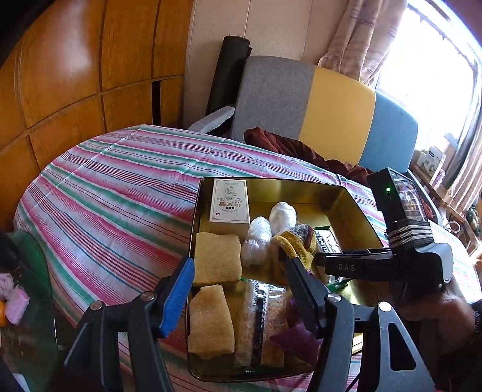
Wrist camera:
Operator: Give three numbers, x, y, z, in centimeters: the position of the yellow sock relative to the camera, with axes x forward, y left, z up.
Robot: 21.7, -7.0, -3.8
Operator: Locate the cracker packet in 3D relative to the camera. Output x, y, z in centimeters, where the axes are x forward, y left, z up.
Robot: 16.1, -2.3, -10.9
